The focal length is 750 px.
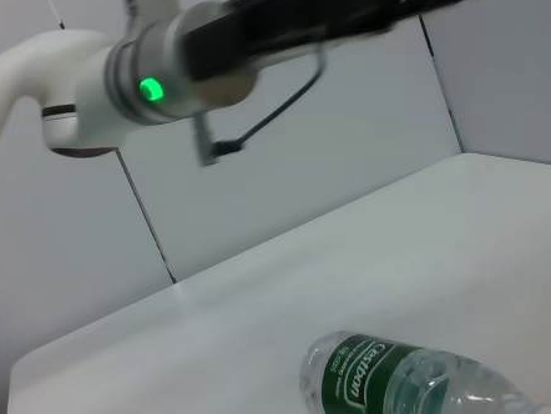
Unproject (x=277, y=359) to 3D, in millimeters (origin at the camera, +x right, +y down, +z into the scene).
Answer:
(2, 121, 606)

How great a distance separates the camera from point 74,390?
0.70 m

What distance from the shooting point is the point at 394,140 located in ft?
3.07

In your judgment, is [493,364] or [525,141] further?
[525,141]

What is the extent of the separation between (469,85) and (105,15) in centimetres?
42.1

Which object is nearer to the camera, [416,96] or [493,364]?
[493,364]

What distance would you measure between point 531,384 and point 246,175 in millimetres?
503

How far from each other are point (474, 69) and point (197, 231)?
372 mm

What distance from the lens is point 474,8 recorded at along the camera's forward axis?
0.80m

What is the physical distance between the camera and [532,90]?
77.1 centimetres

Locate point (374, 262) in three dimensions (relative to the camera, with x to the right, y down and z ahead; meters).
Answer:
(0.095, 0.053, 0.721)

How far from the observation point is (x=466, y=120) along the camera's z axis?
0.92 metres

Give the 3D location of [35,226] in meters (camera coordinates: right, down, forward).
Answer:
(-0.263, 0.021, 0.842)

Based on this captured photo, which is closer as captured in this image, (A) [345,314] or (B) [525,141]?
(A) [345,314]

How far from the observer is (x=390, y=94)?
92.1cm

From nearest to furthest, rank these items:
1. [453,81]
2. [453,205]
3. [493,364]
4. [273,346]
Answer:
[493,364]
[273,346]
[453,205]
[453,81]

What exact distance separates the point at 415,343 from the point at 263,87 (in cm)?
42.5

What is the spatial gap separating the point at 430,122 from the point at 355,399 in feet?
1.92

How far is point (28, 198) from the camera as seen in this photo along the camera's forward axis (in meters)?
0.83

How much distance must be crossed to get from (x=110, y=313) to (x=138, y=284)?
0.04 meters

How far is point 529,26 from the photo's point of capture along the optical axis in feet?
2.40

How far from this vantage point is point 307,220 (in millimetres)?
928

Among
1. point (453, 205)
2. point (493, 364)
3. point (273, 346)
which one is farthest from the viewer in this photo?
point (453, 205)
